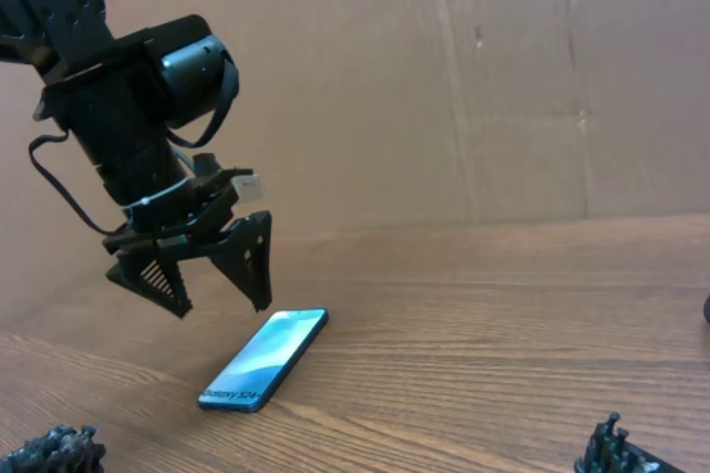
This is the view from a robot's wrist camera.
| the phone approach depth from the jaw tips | 29.9 centimetres. |
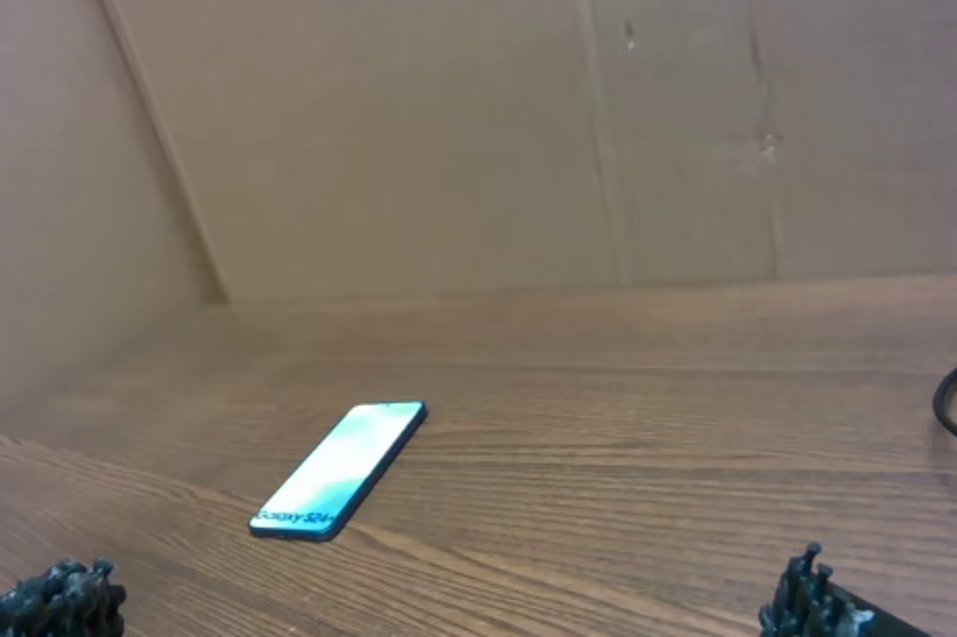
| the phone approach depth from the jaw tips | 30.2 centimetres. |
